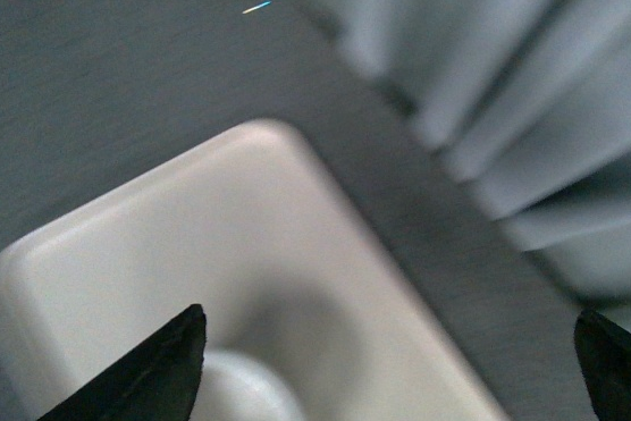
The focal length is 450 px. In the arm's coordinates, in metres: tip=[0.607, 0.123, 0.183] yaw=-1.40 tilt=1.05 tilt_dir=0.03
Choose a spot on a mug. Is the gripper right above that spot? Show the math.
Mug: pixel (258, 418)
Where the gripper would land: (281, 413)
Gap right in the picture: about -0.014 m
Gap up in the picture: about -0.003 m
Picture right, in the arm's axes = (cos(yaw), sin(yaw)) = (cos(-1.40), sin(-1.40)) = (0.170, -0.985)
Picture up, in the arm's axes = (-sin(yaw), cos(yaw)) = (0.985, 0.170)
Move = gap right * picture right + gap up * picture up = -0.014 * (0.170, -0.985) + (-0.003) * (0.985, 0.170) = (-0.005, 0.013) m
Goal = tip + move = (0.607, 0.123) + (-0.005, 0.013) = (0.602, 0.136) m
Length of the move = sqrt((-0.005)^2 + 0.013^2) = 0.014 m
Lined up (within 0.02 m)? 0.014 < 0.02, so yes
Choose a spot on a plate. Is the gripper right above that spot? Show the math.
Plate: pixel (217, 236)
Where the gripper would land: (281, 413)
Gap right in the picture: about -0.055 m
Gap up in the picture: about 0.108 m
Picture right, in the arm's axes = (cos(yaw), sin(yaw)) = (cos(-1.40), sin(-1.40)) = (0.170, -0.985)
Picture up, in the arm's axes = (-sin(yaw), cos(yaw)) = (0.985, 0.170)
Move = gap right * picture right + gap up * picture up = -0.055 * (0.170, -0.985) + 0.108 * (0.985, 0.170) = (0.097, 0.073) m
Goal = tip + move = (0.607, 0.123) + (0.097, 0.073) = (0.704, 0.196) m
Length of the move = sqrt(0.097^2 + 0.073^2) = 0.121 m
Lined up (within 0.02 m)? 0.121 >= 0.02, so no
